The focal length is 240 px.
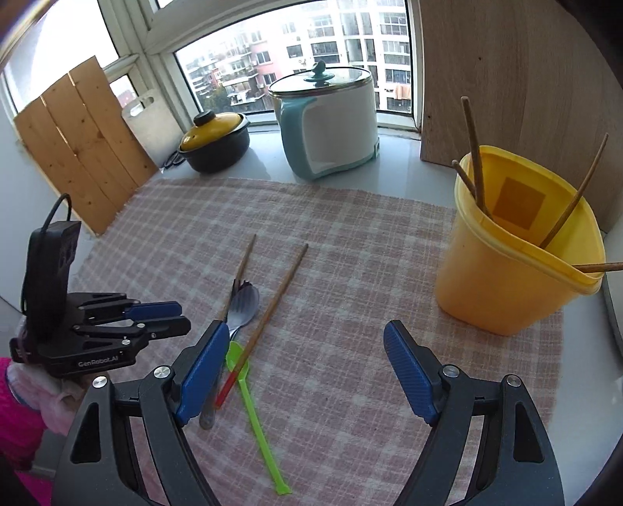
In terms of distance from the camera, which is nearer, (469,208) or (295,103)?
(469,208)

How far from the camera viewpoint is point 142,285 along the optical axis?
0.330m

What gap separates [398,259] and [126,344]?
0.282 m

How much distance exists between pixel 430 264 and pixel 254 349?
221 mm

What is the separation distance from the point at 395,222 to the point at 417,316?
0.130 m

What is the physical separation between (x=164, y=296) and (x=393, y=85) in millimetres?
587

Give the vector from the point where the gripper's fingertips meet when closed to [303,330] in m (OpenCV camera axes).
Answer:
(-0.005, 0.038, 0.115)

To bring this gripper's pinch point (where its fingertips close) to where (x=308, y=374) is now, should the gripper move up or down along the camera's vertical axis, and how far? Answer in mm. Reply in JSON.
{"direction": "down", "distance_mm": 77}

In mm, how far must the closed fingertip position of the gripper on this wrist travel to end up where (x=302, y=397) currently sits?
123

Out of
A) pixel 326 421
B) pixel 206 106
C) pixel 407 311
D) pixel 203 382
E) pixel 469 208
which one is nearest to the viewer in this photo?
pixel 203 382

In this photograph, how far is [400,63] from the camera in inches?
13.36

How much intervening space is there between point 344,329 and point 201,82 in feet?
2.486

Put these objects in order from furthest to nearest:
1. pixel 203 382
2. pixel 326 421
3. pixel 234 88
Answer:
1. pixel 234 88
2. pixel 326 421
3. pixel 203 382

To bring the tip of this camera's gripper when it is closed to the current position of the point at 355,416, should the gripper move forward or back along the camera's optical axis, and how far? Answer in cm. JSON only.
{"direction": "forward", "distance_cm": 5.5}

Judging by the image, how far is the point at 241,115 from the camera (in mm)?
458

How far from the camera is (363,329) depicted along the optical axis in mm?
231

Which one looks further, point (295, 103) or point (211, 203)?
point (211, 203)

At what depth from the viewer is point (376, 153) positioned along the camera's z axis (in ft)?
1.247

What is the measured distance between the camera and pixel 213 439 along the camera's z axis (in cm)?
18.7

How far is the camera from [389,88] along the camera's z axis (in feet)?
1.310

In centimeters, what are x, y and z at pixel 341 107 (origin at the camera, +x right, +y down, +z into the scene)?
(4.7, -21.0, 28.2)

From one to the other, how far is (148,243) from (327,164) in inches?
14.05

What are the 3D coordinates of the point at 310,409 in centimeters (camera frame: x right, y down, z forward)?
(0.3, 14.3, 19.6)

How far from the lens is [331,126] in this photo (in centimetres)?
30.2

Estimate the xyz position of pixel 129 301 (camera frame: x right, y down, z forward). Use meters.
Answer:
(-0.180, 0.043, 0.190)

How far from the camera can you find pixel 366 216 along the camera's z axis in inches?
12.34

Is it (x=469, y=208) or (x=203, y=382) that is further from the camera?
(x=469, y=208)
